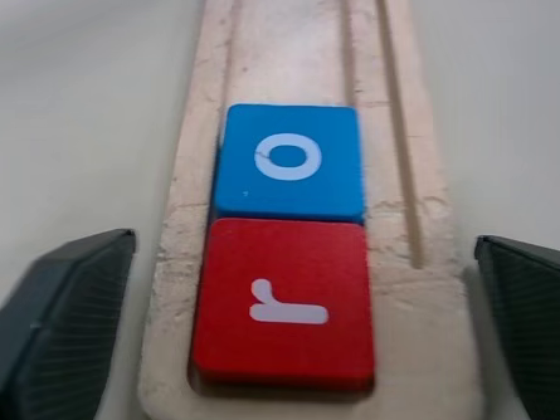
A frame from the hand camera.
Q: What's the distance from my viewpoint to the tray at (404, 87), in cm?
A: It's roughly 12.6 centimeters from the lens.
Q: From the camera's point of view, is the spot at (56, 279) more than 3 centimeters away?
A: yes
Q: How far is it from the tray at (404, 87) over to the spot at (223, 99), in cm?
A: Approximately 4.6 centimeters.
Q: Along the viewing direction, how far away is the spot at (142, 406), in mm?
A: Roughly 79 millimeters.
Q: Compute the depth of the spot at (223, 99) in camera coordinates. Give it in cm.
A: Estimated at 12.6 centimeters.
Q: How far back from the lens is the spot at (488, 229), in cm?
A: 10.7 centimeters or so.
